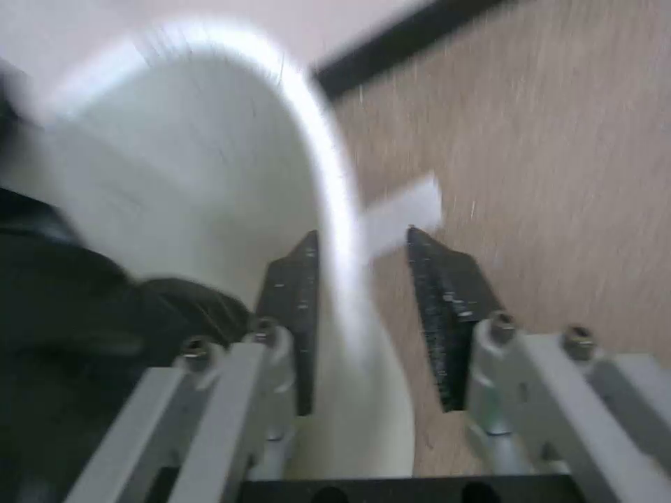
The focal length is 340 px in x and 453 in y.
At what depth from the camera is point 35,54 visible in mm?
387

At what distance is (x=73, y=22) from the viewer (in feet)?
1.223

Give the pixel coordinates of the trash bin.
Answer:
(210, 175)

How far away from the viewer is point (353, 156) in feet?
1.570

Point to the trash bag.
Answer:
[63,314]

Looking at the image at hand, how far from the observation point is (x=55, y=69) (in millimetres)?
401

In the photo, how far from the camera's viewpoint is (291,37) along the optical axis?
16.89 inches

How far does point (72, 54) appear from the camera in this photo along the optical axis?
0.393 meters

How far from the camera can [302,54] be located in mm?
447
